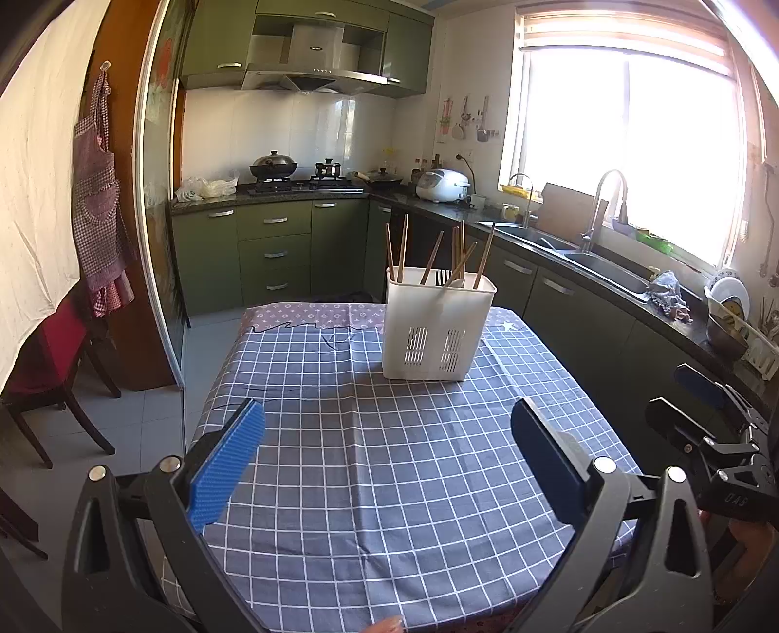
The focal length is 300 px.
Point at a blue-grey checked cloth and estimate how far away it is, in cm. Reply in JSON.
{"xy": [382, 497], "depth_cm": 27.5}
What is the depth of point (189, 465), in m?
0.064
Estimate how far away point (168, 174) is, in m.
1.274
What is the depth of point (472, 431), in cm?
36.5
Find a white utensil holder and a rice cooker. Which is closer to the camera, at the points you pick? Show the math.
White utensil holder: pixel (434, 326), depth ≈ 39.5 cm
Rice cooker: pixel (439, 185), depth ≈ 164.6 cm
Depths: 39.5 < 164.6
Answer: white utensil holder
